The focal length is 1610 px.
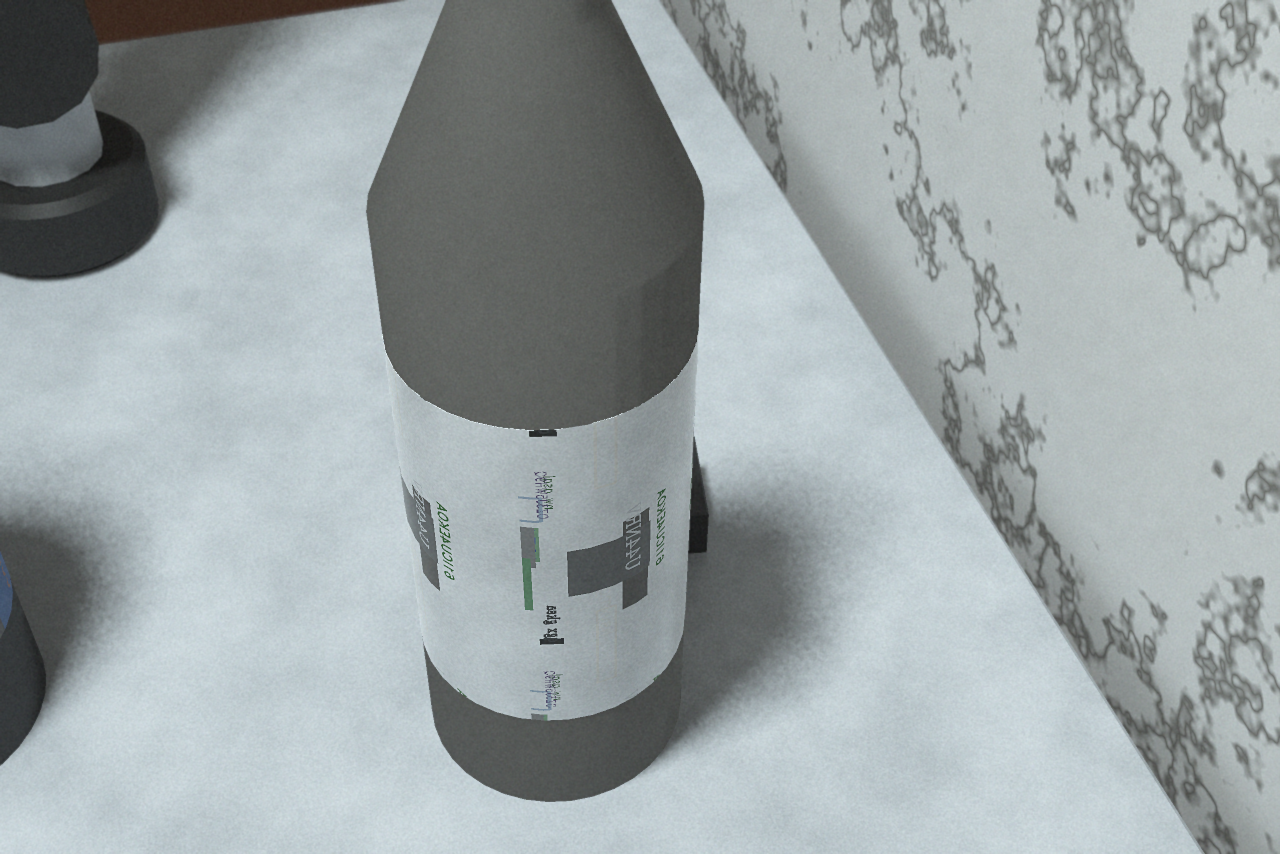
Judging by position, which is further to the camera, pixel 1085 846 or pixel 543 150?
pixel 1085 846

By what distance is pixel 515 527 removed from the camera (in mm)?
385

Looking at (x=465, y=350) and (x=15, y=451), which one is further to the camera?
(x=15, y=451)

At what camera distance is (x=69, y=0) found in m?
0.569

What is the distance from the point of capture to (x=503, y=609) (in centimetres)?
40.7

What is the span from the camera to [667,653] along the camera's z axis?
44.7 cm

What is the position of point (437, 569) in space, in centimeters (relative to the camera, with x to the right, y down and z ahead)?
(-5.2, 3.6, 41.2)

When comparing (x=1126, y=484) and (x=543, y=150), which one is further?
(x=1126, y=484)

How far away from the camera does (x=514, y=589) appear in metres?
0.401

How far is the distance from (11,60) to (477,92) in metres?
0.320

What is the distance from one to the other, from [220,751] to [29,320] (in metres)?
0.223

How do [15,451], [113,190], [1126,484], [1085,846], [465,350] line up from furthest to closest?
[113,190], [15,451], [1126,484], [1085,846], [465,350]

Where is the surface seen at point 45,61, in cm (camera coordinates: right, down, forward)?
(-21.3, -13.1, 57.7)

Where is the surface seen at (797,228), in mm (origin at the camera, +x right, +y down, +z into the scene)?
(65, -82, 663)

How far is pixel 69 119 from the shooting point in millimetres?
609

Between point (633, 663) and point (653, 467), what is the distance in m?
0.072

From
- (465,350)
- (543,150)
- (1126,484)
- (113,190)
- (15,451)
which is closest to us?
(543,150)

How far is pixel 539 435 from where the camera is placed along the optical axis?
363mm

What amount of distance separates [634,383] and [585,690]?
10.7cm

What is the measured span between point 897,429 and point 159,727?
0.886 feet

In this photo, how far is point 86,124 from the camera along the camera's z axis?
2.033ft

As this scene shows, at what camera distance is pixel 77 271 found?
0.631m

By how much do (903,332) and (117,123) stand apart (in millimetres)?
326
